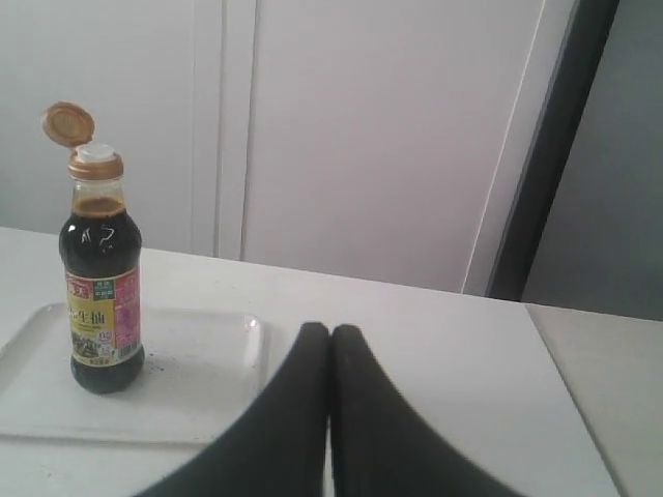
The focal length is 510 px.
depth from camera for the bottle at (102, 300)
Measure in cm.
It's roughly 44.8 cm from the lens.
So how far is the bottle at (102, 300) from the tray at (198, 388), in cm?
Just about 13.6 cm.
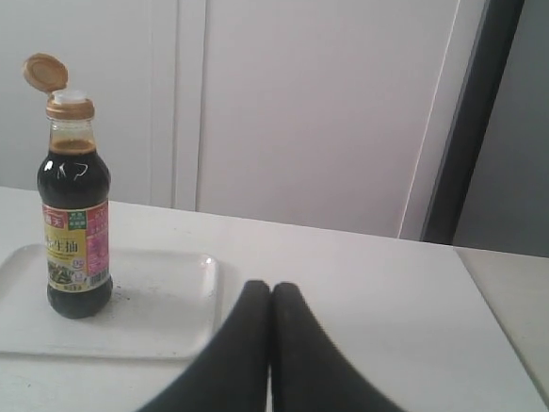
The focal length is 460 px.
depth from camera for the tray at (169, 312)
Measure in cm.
It's roughly 52.7 cm from the lens.
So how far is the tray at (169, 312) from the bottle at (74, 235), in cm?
Just about 13.8 cm.
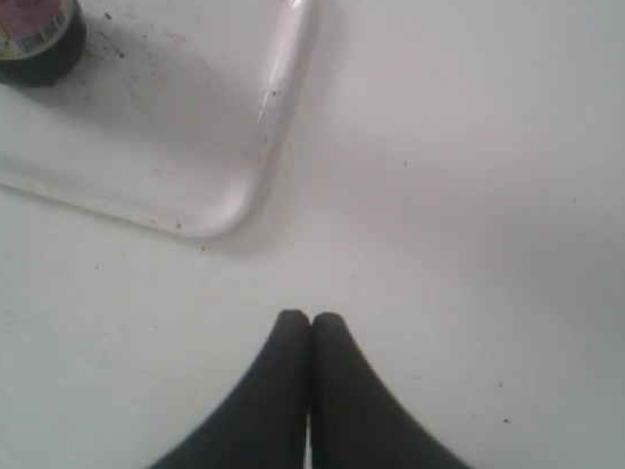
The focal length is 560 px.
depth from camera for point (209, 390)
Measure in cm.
It's roughly 29.9 cm from the lens.
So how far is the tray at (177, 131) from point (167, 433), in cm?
Just about 16.6 cm.
